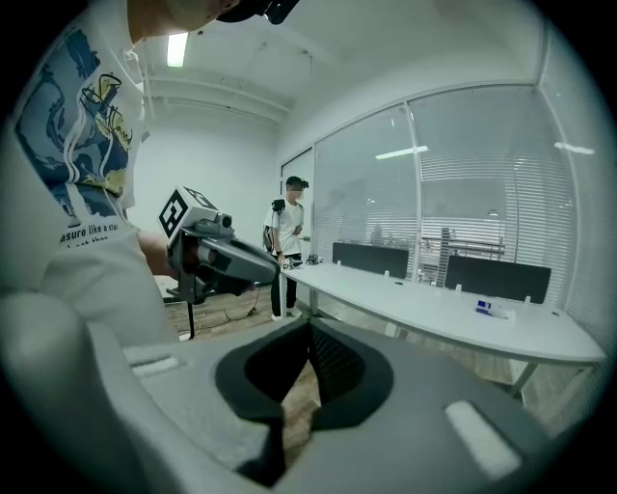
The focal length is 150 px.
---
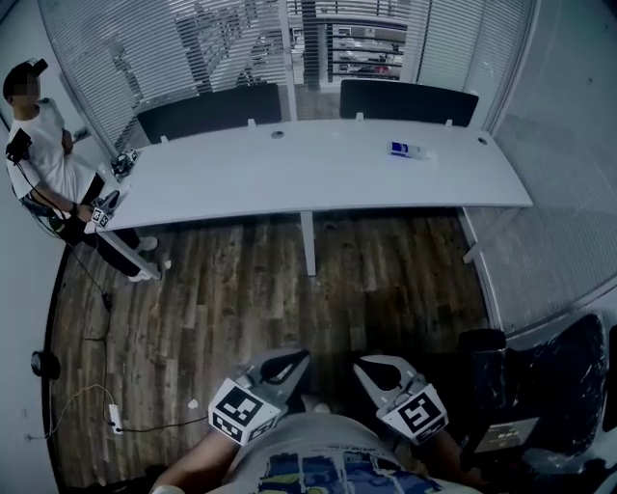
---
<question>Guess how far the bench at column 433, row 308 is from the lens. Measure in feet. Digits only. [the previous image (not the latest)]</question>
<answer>2.0</answer>
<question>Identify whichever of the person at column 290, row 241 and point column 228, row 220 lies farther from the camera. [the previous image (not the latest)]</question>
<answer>person at column 290, row 241</answer>
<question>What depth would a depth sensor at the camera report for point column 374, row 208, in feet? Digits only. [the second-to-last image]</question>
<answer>4.1</answer>
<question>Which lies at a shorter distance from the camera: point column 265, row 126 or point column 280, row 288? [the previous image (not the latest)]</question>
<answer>point column 280, row 288</answer>
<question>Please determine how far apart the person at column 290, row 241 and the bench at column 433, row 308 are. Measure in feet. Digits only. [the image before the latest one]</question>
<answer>4.5</answer>
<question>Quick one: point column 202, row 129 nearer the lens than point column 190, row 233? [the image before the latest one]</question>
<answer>nope</answer>
